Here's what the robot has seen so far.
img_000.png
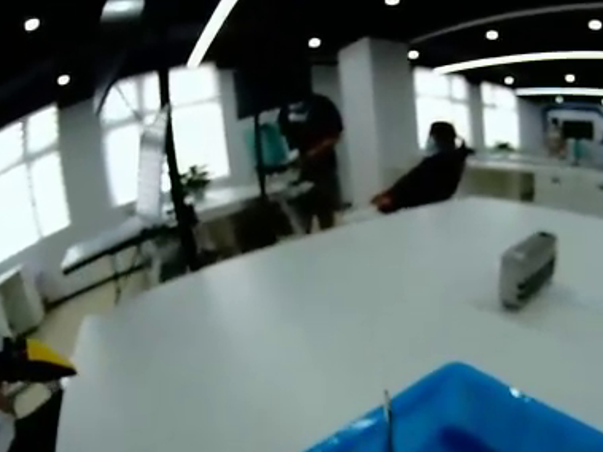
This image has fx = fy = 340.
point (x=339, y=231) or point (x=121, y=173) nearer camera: point (x=339, y=231)
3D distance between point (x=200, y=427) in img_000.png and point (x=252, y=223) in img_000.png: 243.6 centimetres
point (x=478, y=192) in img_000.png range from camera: 290.2 centimetres
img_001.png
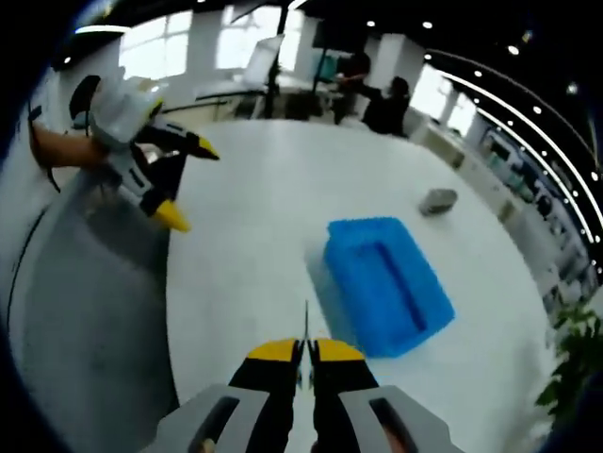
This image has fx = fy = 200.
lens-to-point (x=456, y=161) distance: 236.8 centimetres
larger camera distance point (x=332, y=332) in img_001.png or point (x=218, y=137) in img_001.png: point (x=218, y=137) in img_001.png
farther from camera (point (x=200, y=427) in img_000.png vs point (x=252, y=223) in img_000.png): point (x=252, y=223) in img_000.png
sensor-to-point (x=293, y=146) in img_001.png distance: 48.7 centimetres
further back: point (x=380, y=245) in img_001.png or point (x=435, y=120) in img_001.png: point (x=435, y=120) in img_001.png
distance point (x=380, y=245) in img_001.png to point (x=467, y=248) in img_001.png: 28.9 centimetres
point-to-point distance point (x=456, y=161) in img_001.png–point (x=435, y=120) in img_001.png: 200.9 centimetres
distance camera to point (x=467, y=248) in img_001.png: 37.1 centimetres
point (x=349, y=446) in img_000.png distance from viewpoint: 14.3 centimetres
